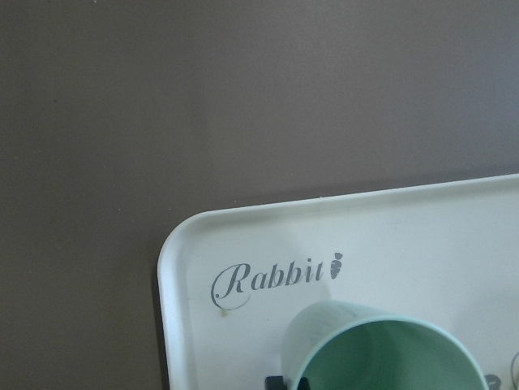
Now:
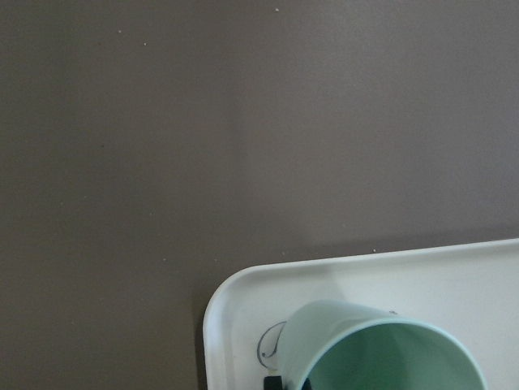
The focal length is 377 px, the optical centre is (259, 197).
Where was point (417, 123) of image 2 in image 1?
[359, 77]
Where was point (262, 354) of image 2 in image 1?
[216, 295]
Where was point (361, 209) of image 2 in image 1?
[308, 157]
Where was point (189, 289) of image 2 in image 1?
[144, 237]
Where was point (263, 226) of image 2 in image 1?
[215, 175]
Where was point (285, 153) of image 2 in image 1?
[234, 106]
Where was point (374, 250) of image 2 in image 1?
[321, 196]
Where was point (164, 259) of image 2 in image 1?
[119, 209]
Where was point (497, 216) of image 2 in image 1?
[435, 162]
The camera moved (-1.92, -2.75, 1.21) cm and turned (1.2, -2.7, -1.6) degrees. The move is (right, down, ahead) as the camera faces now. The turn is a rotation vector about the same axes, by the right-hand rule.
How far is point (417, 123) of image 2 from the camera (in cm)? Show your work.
Same point in image 1: (359, 77)
Lens distortion: small
With the camera's turn undone = (359, 77) rotated by (-1.2, 2.7, 1.6) degrees = (381, 87)
Parallax in x = 381 - 417 = -36 px
Pixels from centre = 381 - 259 = 122 px
Depth = (focal length * move right - pixels from centre * move ahead) / parallax = (377 * (-1.92) - 122 * 1.21) / (-36) = (-723.84 - 147.62) / (-36) = -871.46 / (-36) = 24.2 cm
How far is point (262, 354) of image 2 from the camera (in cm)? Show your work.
Same point in image 1: (216, 295)
Lens distortion: small
With the camera's turn undone = (216, 295) rotated by (-1.2, 2.7, 1.6) degrees = (231, 302)
Parallax in y = 302 - 354 = -52 px
Pixels from centre = 302 - 197 = 105 px
Depth = (focal length * move down - pixels from centre * move ahead) / parallax = (377 * (-2.75) - 105 * 1.21) / (-52) = (-1036.75 - 127.05) / (-52) = -1163.8 / (-52) = 22.4 cm
